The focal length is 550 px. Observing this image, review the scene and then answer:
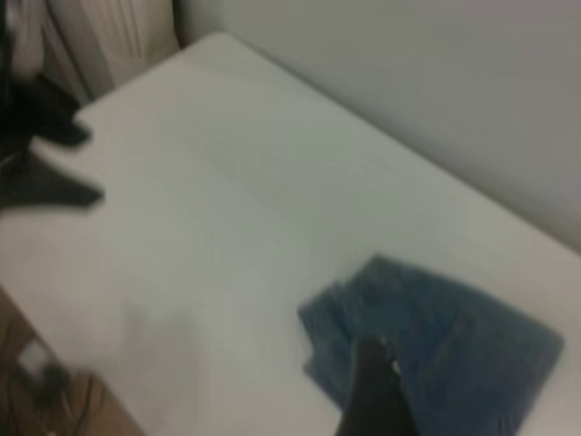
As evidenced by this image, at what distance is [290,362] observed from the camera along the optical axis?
695 mm

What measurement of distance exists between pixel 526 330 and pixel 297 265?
30.6 cm

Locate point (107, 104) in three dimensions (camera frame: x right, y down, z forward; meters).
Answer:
(-0.327, -0.218, 1.020)

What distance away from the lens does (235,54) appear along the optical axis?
3.571ft

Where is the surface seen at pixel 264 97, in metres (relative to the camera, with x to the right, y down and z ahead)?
(-0.039, -0.230, 1.011)

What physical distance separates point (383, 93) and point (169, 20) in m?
0.501

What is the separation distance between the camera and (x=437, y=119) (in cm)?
88.4

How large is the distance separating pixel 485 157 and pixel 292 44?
1.341 ft

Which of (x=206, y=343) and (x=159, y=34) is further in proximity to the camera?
(x=159, y=34)

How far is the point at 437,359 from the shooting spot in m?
0.679

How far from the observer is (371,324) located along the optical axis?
71.2cm

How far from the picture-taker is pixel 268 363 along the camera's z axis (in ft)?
2.281

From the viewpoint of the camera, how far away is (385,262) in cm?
76.2

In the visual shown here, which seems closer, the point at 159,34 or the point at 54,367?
the point at 54,367

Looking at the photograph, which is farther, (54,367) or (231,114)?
(231,114)

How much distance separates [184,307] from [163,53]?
658mm

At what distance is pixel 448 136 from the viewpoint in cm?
88.9

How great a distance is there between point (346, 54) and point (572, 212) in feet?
1.428

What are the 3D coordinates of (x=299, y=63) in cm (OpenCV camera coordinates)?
(2.5, -30.2, 104.5)

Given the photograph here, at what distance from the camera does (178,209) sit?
2.794ft

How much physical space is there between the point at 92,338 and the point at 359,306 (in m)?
0.353
